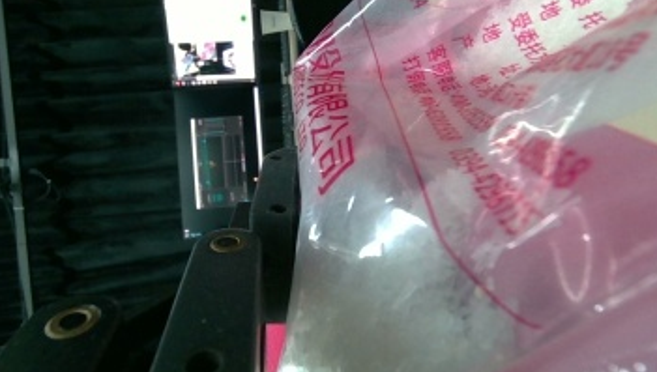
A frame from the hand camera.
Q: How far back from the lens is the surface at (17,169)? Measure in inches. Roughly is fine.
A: Somewhere near 73 in.
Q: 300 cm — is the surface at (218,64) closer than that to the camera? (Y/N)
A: Y
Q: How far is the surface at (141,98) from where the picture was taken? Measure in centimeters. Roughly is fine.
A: The camera is 186 cm from the surface at (141,98).
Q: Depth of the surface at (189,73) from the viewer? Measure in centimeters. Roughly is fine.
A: Somewhere near 160 cm.
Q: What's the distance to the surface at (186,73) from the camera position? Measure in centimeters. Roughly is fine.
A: It's about 160 cm away.
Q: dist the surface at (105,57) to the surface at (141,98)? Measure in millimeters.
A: Approximately 254 mm.
